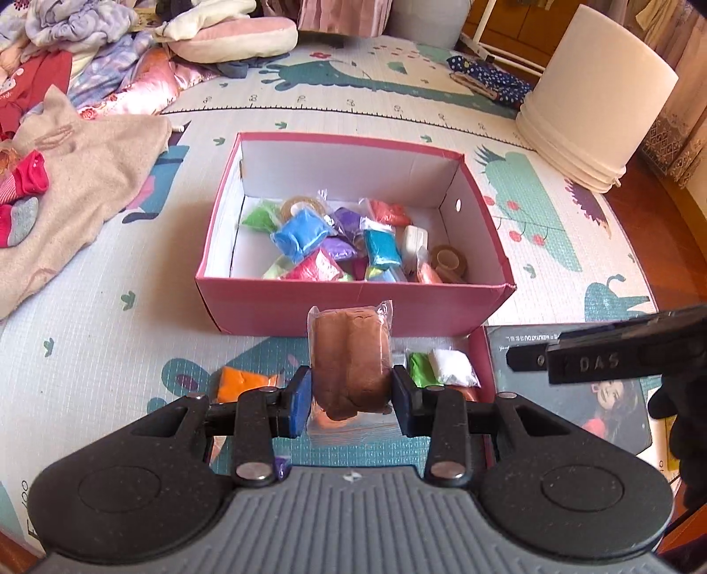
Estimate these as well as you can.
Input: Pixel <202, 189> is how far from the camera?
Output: 43 centimetres or so.
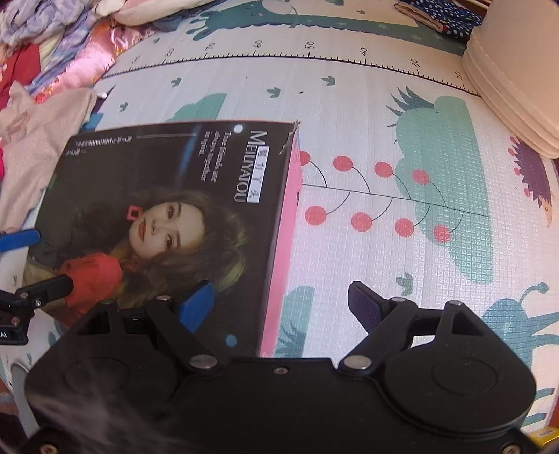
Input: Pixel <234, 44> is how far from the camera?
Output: 42 centimetres or so.
